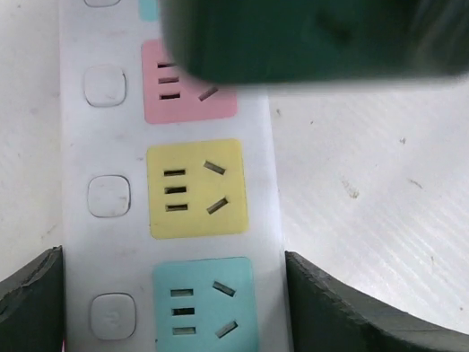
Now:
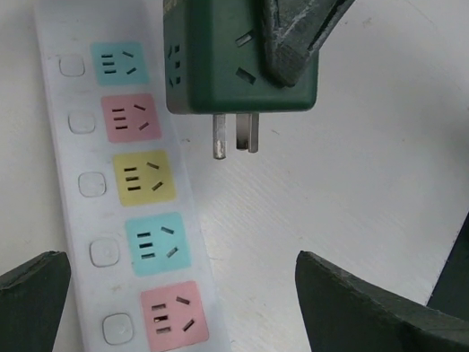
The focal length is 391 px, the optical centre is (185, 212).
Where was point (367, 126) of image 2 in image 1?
out of view
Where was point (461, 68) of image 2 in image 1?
out of view
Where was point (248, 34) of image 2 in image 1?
moved
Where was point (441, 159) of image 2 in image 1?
out of view
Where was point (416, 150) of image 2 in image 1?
out of view
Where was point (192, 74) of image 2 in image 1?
moved
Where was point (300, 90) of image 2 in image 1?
moved
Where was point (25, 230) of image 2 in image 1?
hidden
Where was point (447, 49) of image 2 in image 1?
out of view
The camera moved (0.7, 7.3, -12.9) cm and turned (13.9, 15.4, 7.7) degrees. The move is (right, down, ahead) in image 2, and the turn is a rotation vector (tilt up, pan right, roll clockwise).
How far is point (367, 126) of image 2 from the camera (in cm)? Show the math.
In image 1: out of view, so can't triangulate
Depth: about 34.0 cm
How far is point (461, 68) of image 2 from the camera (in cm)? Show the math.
In image 1: out of view, so can't triangulate
Depth: about 39.3 cm
